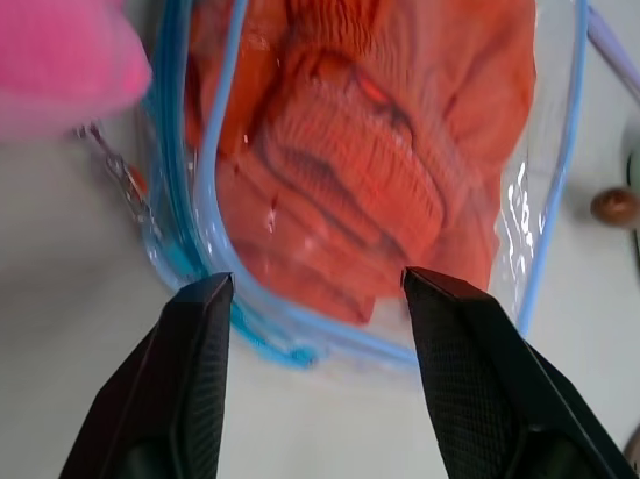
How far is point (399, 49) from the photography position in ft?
0.53

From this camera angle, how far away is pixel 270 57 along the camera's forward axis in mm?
142

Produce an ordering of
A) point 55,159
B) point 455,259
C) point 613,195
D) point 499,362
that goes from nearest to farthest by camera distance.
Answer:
point 499,362 < point 55,159 < point 455,259 < point 613,195

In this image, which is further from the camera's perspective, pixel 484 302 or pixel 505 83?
pixel 505 83

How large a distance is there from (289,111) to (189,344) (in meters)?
0.09

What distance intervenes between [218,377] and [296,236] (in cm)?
8.0

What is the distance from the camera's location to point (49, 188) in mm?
126

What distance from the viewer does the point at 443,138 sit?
182mm

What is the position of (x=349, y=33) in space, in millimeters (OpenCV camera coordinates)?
(9, -67, 150)

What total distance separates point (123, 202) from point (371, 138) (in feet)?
0.27

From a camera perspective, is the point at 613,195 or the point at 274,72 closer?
the point at 274,72

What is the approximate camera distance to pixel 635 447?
406 millimetres

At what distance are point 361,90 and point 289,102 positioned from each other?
26 mm

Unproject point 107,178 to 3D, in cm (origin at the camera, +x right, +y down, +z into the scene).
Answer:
(-6.4, -1.8, 13.6)

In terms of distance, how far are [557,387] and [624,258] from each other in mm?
457

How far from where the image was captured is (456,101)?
0.613ft

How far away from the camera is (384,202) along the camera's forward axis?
166 mm

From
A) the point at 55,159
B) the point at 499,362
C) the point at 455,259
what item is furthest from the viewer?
the point at 455,259

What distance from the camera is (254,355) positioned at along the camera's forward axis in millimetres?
159

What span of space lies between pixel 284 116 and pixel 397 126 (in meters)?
0.04

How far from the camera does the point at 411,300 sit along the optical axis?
10.4cm

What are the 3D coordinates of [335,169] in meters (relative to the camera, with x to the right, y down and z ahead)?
(0.005, -0.023, 0.153)
